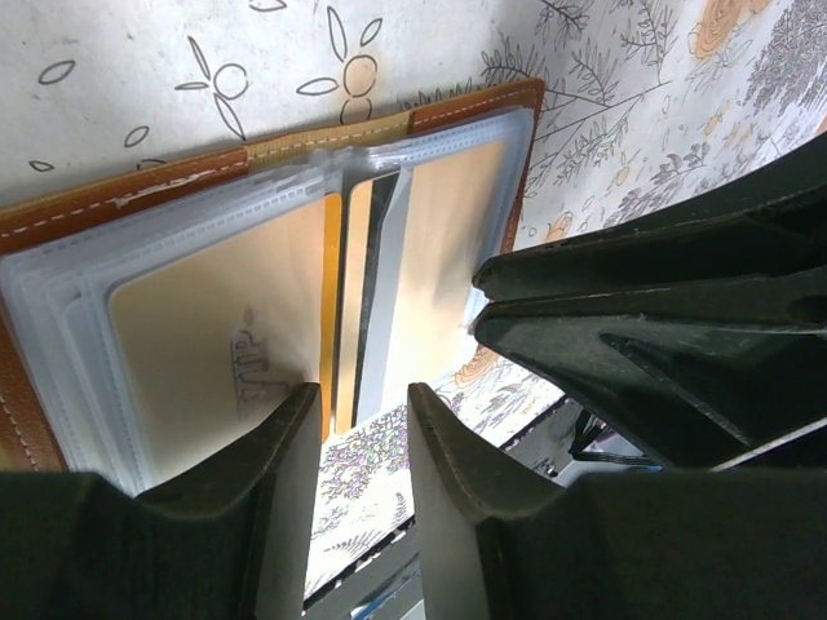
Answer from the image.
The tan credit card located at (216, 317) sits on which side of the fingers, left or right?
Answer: Left.
